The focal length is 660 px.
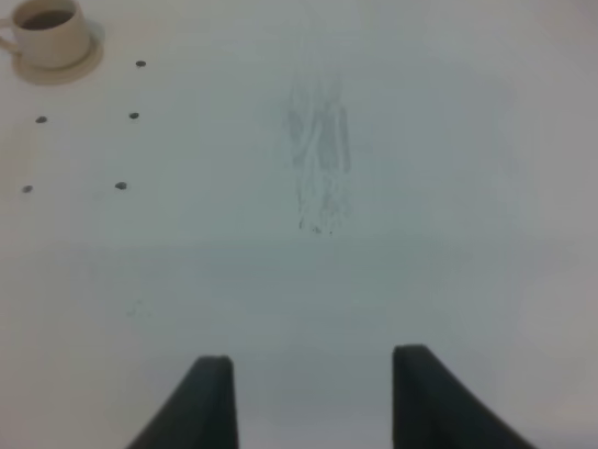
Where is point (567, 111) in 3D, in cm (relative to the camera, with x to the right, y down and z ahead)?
(18.4, -7.7, 46.2)

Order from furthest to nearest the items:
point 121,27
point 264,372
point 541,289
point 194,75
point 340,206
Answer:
point 121,27
point 194,75
point 340,206
point 541,289
point 264,372

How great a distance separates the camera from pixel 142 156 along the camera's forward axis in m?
0.45

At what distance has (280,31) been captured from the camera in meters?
0.53

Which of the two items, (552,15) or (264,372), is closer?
(264,372)

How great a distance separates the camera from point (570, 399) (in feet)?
0.37

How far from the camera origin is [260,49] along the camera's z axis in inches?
20.30

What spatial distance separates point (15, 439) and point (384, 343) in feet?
0.91

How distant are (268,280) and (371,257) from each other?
63 mm

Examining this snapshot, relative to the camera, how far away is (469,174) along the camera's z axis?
42.9cm

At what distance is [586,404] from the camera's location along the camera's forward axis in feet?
0.35

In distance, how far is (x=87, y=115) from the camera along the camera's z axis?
476 millimetres

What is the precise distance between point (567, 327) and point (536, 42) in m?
0.25

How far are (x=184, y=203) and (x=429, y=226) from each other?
0.15m

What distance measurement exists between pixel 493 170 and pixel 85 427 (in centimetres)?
28.6

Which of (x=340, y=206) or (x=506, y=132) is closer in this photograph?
(x=340, y=206)

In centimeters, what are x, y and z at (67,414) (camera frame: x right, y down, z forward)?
(-3.9, 3.2, 11.3)

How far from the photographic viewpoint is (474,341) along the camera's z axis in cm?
35.6

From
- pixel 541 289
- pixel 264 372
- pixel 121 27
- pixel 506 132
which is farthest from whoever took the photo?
pixel 121 27

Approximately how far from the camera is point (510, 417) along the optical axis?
33.0cm

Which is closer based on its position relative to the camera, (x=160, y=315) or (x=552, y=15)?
(x=160, y=315)

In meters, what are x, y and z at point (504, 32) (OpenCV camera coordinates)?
(0.158, -0.148, 0.517)

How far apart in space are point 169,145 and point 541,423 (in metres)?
0.28
